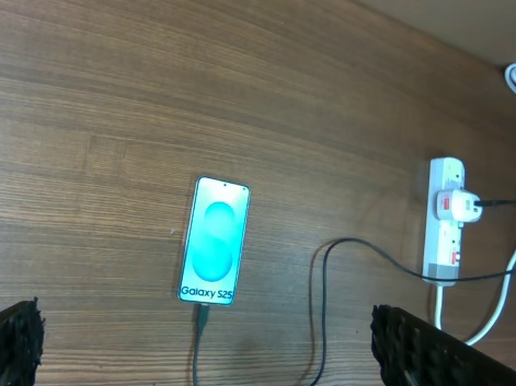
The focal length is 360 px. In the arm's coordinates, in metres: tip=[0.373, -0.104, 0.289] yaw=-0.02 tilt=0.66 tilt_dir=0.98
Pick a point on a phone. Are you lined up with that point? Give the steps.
Phone: at (221, 197)
Spot straight below the gripper: (101, 250)
Error right in the image ≈ 0.135 m
Error up in the image ≈ 0.061 m
Image right, in the arm's axes = (cos(yaw), sin(yaw)) = (cos(-0.02), sin(-0.02)) = (1.000, -0.020)
Image up, in the arm's axes = (-sin(yaw), cos(yaw)) = (0.020, 1.000)
Move = error right × image right + error up × image up = 0.135 × (1.000, -0.020) + 0.061 × (0.020, 1.000) = (0.136, 0.058) m
Goal = tip + move = (0.373, -0.104) + (0.136, 0.058) = (0.509, -0.046) m
Distance to move = √(0.136² + 0.058²) = 0.148 m
Lined up (within 0.02 m)? 0.148 ≥ 0.02, so no
